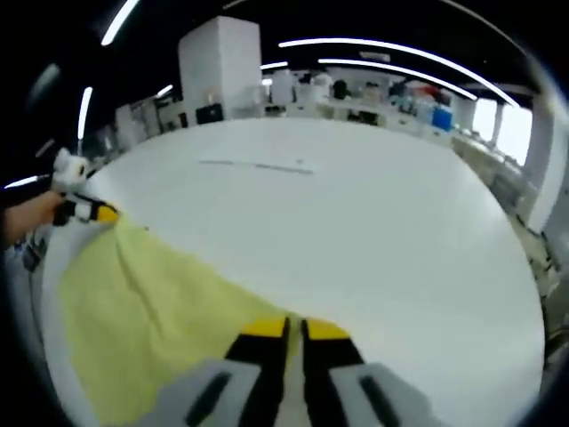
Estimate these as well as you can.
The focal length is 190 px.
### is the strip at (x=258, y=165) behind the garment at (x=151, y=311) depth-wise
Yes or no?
Yes

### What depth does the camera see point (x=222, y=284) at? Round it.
14 cm

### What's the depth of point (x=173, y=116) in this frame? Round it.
402 cm

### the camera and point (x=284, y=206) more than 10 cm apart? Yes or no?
Yes

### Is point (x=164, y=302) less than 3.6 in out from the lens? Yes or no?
No

